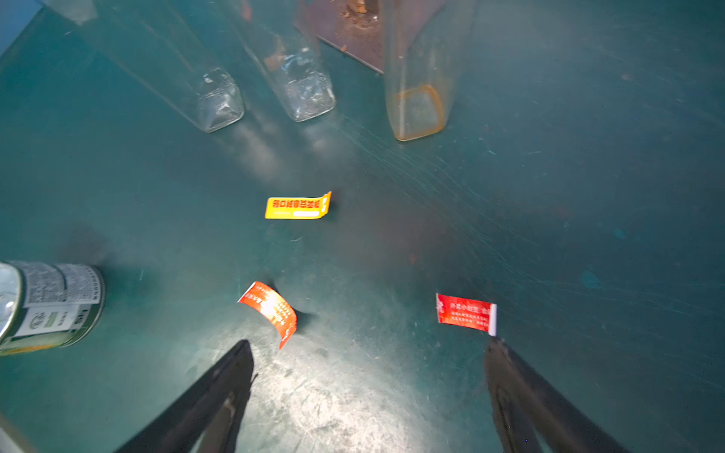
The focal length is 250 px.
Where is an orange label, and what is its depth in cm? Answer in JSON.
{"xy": [260, 296], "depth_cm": 23.5}
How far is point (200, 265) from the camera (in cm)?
25.8
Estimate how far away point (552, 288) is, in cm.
21.4
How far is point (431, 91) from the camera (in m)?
0.206
